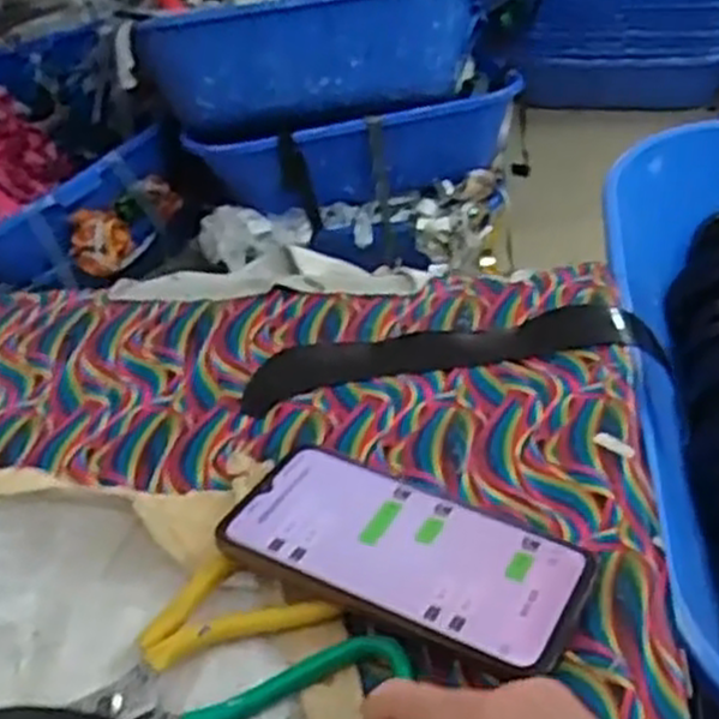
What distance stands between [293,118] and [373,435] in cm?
120.8

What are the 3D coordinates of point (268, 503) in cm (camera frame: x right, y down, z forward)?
(-4.2, 6.7, 44.1)

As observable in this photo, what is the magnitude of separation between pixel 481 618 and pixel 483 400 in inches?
6.03

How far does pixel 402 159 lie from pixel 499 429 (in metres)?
1.224

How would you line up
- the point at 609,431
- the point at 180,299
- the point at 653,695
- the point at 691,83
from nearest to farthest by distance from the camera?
the point at 653,695
the point at 609,431
the point at 180,299
the point at 691,83

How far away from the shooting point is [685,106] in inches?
90.40

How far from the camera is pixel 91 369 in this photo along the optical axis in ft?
1.890

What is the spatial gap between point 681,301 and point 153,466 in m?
0.495

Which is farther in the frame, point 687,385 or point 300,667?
point 687,385

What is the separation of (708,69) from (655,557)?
2097mm

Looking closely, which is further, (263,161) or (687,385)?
(263,161)

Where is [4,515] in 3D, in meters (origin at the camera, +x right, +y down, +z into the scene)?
(-0.159, 0.071, 0.440)

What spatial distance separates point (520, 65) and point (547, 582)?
192.1 cm

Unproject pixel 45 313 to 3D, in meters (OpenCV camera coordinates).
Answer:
(-0.205, -0.030, 0.636)

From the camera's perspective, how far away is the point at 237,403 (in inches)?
21.16

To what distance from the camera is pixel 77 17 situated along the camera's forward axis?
2.273 m

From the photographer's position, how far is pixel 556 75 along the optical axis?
2146 millimetres

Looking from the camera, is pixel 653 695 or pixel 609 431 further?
pixel 609 431

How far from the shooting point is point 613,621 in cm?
39.6

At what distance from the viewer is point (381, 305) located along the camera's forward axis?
0.592 m

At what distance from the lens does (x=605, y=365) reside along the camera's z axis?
0.512 m

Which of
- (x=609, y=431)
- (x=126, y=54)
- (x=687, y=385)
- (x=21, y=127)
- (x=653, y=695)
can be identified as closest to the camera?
(x=653, y=695)

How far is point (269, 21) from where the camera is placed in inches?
60.61
